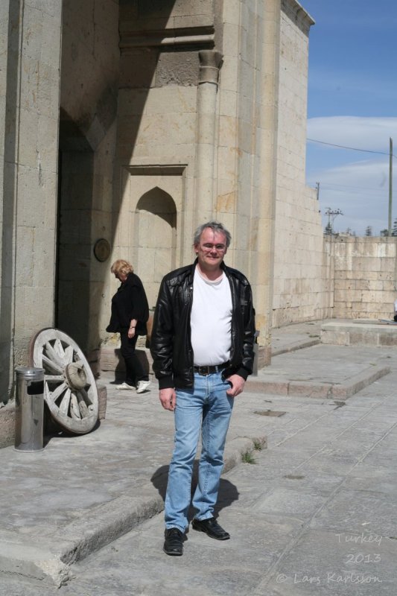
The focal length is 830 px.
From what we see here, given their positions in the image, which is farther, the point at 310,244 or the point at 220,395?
the point at 310,244

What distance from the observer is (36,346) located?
23.9ft

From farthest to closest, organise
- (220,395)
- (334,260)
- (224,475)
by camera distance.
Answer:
(334,260) > (224,475) > (220,395)

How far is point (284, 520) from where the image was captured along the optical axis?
531 cm

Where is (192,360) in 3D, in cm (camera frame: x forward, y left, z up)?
(483, 3, -36)

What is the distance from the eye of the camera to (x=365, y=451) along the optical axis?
7.48 meters

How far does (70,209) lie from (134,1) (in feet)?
10.7

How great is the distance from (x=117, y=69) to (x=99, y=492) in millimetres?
8309

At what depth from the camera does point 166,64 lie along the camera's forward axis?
40.0 feet

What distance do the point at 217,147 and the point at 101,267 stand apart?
2457mm

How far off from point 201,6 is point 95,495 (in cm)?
848

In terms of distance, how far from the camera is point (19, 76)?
23.6 ft

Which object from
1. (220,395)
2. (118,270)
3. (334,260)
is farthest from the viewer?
(334,260)

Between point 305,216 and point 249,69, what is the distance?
1165 cm

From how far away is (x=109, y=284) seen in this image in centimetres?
1216

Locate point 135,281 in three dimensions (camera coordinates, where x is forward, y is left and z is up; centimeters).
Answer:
(1059, 81, 21)

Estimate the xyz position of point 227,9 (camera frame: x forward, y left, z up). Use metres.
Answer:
(12.16, -0.43, 4.25)

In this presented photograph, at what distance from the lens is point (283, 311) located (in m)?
22.2

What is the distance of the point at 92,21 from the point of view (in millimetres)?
11445

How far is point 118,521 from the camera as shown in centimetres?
485

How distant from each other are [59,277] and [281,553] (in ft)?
25.2

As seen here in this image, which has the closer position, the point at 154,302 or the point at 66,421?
the point at 66,421

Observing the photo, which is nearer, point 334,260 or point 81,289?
point 81,289
